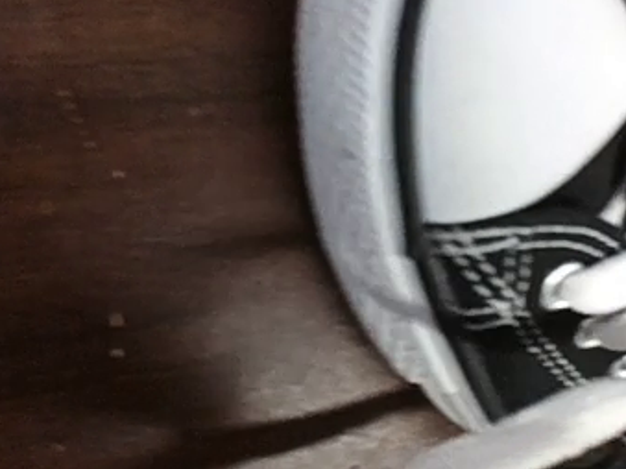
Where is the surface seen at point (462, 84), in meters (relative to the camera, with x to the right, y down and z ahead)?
(0.021, -0.022, 0.086)

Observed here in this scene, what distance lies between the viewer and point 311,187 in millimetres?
108

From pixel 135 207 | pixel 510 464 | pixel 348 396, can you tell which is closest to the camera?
pixel 510 464

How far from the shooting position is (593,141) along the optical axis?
3.80 inches

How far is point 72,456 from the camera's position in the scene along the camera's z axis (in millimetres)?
101

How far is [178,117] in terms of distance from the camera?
0.346ft

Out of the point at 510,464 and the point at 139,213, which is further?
the point at 139,213

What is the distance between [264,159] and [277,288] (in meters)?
0.024

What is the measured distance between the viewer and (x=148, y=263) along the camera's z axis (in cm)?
10.5

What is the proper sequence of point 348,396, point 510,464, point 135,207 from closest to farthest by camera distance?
point 510,464
point 135,207
point 348,396

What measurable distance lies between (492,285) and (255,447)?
56mm

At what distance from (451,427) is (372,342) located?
0.033 meters

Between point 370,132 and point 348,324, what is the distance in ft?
0.156

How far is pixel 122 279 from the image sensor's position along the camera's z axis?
10.3 centimetres

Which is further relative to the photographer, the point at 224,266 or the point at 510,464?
the point at 224,266

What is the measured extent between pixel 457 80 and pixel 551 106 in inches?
0.69

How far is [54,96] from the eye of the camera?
9.6cm

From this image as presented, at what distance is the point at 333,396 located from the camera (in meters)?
0.123

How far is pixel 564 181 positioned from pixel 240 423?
73 mm

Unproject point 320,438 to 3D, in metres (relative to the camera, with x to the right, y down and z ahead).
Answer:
(0.001, 0.042, 0.123)

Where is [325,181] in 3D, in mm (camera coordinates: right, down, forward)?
(2, -9, 102)

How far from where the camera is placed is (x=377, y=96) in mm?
87

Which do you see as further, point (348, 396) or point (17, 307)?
point (348, 396)
